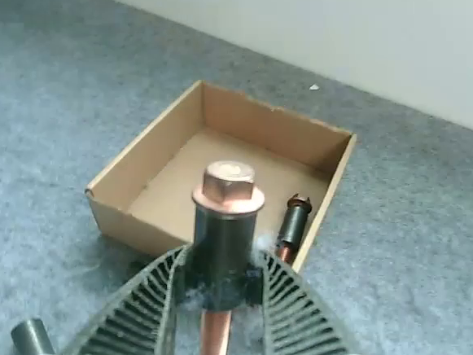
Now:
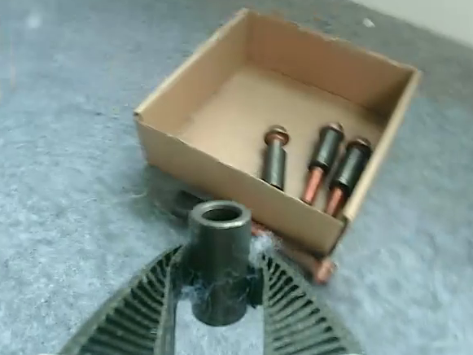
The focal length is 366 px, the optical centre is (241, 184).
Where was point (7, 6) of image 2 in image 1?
out of view
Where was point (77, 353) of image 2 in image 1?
on the gripper
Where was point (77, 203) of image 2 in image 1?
[28, 281]
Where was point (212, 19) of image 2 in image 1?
[166, 87]
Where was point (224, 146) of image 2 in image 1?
[178, 212]
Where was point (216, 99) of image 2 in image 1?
[170, 165]
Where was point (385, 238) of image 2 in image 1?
[334, 294]
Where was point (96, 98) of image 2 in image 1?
[50, 170]
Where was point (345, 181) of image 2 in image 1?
[290, 239]
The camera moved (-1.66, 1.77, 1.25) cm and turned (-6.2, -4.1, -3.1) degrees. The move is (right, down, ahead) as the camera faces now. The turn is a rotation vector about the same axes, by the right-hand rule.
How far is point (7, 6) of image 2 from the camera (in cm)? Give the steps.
In image 1: out of view, so can't triangulate
Estimated depth ≈ 39.6 cm
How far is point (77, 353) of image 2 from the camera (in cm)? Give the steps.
In image 1: it moves with the camera, so can't triangulate
Estimated depth ≈ 7.6 cm
